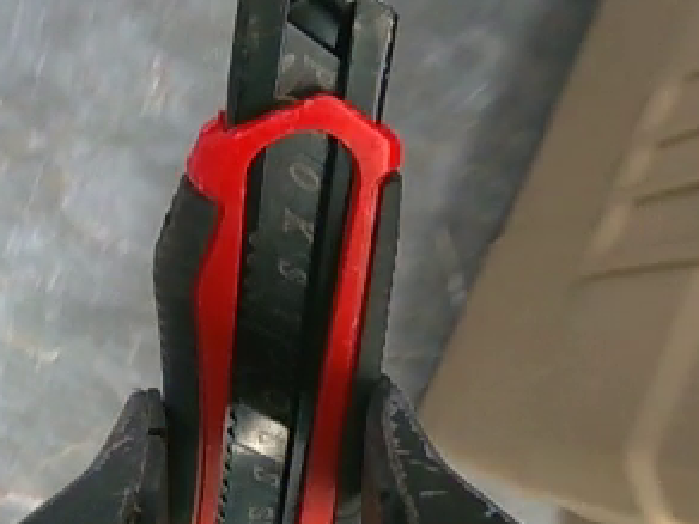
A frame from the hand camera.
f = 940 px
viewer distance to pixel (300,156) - 122 millimetres
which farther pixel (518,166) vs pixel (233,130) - Pixel (518,166)
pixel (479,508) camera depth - 97 millimetres
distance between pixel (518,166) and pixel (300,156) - 358 millimetres
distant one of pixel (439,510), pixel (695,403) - Pixel (695,403)
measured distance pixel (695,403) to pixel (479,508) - 105 millimetres
